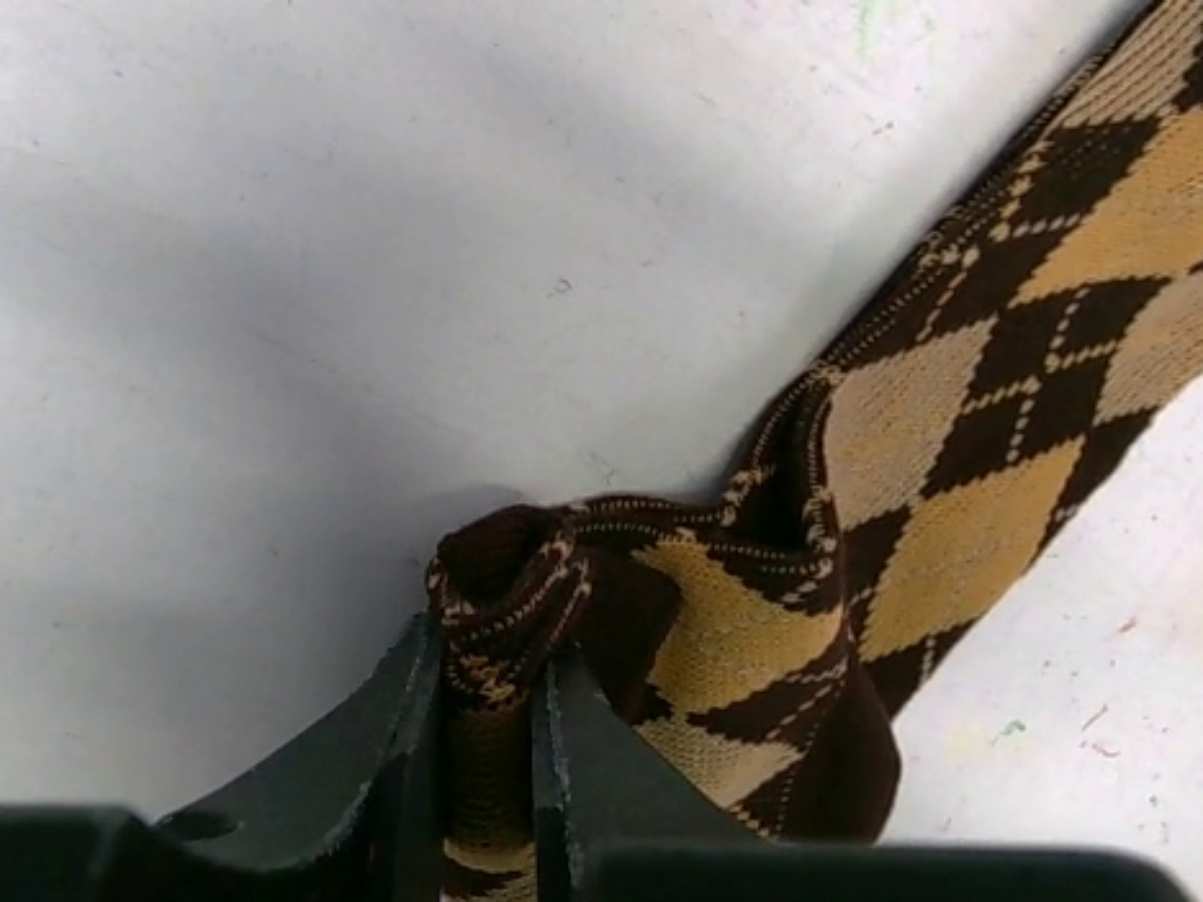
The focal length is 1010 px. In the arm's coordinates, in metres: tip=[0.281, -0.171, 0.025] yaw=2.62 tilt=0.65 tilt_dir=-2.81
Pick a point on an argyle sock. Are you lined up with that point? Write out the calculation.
Argyle sock: at (1178, 194)
Where the gripper would land if lowered straight down: (489, 632)
Gap right in the picture ≈ 0.129 m
Gap up in the picture ≈ 0.060 m
Picture right, in the arm's axes = (cos(yaw), sin(yaw)) = (cos(2.62), sin(2.62)) = (-0.867, 0.498)
Picture up, in the arm's axes = (-sin(yaw), cos(yaw)) = (-0.498, -0.867)
Move = gap right * picture right + gap up * picture up = 0.129 * (-0.867, 0.498) + 0.060 * (-0.498, -0.867) = (-0.142, 0.012) m
New position = tip + move = (0.281, -0.171) + (-0.142, 0.012) = (0.139, -0.159) m
Distance to move = sqrt((-0.142)^2 + 0.012^2) = 0.143 m
Lined up (within 0.02 m)? 0.143 >= 0.02, so no
